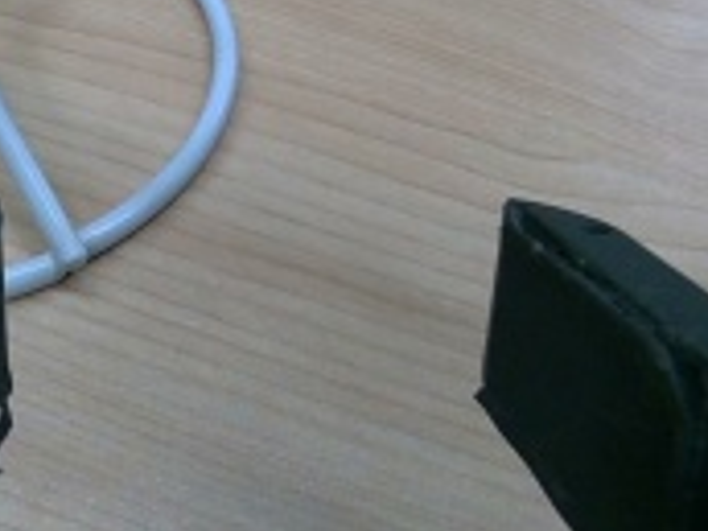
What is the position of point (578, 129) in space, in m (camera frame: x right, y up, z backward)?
(0.047, 0.030, -0.206)

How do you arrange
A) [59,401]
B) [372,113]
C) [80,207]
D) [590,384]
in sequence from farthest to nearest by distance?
[372,113] → [80,207] → [59,401] → [590,384]

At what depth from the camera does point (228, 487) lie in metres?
0.143

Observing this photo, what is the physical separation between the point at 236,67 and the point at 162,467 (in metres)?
0.090

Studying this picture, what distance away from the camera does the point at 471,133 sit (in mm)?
199

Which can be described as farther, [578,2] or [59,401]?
[578,2]

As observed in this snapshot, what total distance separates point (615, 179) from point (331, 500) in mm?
96

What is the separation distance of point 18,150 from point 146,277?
34 mm

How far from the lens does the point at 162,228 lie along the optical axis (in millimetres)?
169

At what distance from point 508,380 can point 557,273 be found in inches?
0.68

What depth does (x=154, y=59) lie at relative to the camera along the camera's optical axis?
7.70 inches

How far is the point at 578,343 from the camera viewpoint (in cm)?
9.1

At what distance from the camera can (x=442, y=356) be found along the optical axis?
0.541ft

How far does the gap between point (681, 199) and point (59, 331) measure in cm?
12.8

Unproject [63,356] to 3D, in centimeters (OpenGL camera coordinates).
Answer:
(-5.0, -1.6, -14.9)

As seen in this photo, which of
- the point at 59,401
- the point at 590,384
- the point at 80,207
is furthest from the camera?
the point at 80,207

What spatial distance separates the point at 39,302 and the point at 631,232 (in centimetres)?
11.6

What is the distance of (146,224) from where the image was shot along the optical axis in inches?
6.63

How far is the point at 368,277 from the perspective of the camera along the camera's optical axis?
171mm

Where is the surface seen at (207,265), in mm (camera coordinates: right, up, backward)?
(-27, 0, -166)

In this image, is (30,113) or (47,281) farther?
(30,113)

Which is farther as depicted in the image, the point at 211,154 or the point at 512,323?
the point at 211,154

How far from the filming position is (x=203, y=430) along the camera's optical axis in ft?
0.483
